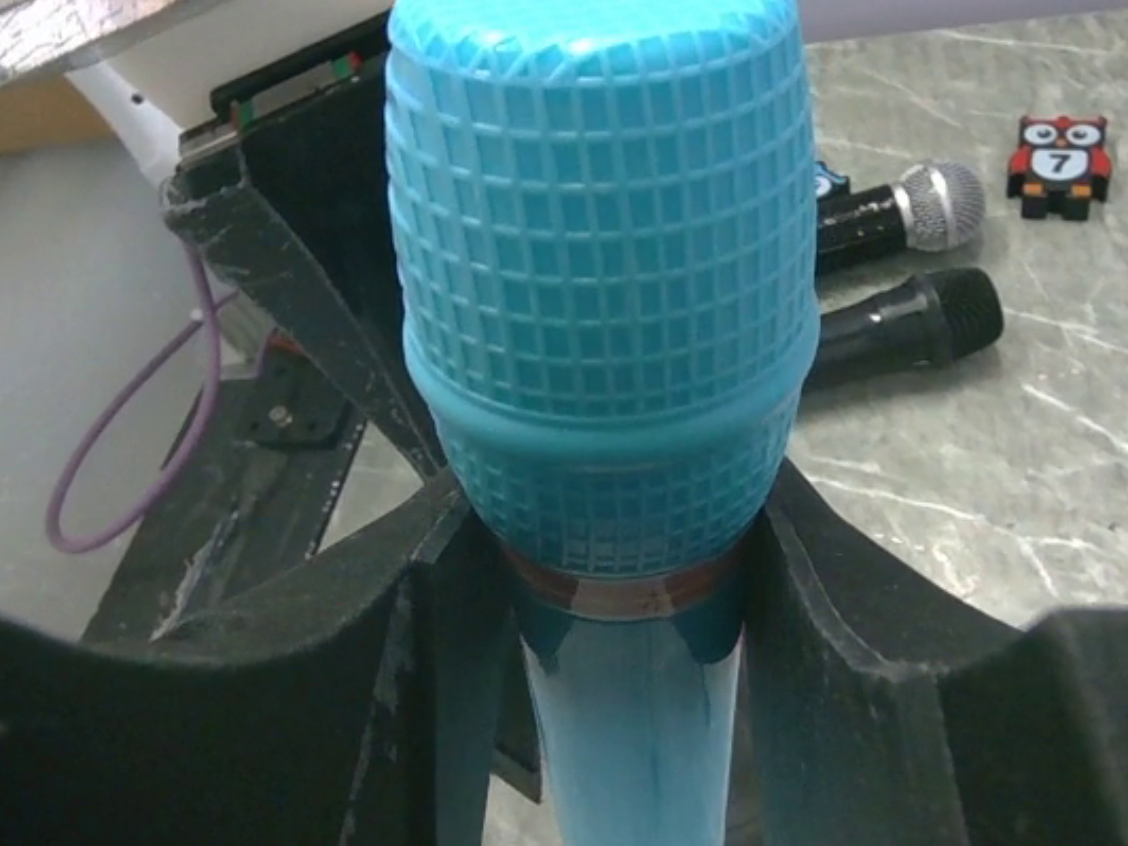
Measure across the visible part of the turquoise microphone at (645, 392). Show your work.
Actual size ≈ 3.8 cm
Edges: (428, 401), (800, 387)
Size in the image = √((800 − 428)² + (401 − 387)²) = 372 px
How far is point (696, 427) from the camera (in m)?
0.09
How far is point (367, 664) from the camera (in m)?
0.07
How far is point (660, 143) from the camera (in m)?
0.07
